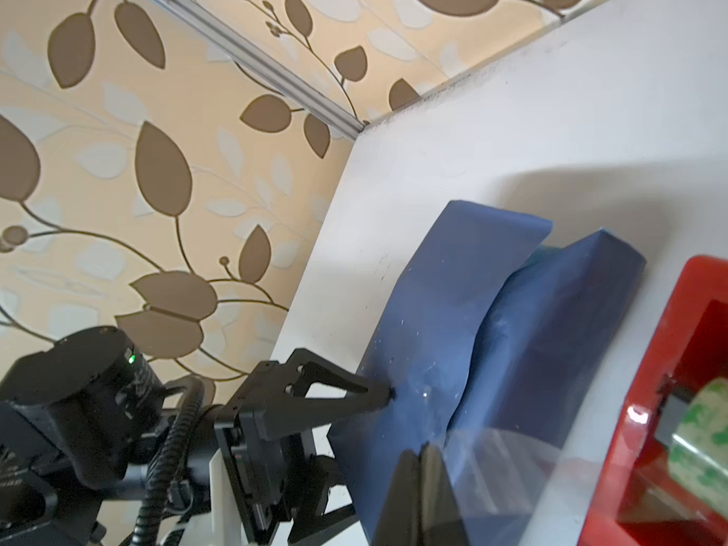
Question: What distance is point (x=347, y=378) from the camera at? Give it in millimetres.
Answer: 254

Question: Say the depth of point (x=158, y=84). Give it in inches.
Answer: 27.4

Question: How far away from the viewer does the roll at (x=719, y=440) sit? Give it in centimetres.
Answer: 9.8

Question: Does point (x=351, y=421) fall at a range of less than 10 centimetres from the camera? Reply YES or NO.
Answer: NO

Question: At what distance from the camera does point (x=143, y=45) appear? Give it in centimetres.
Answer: 68.0

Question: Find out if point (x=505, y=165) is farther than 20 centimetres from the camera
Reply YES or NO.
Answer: YES

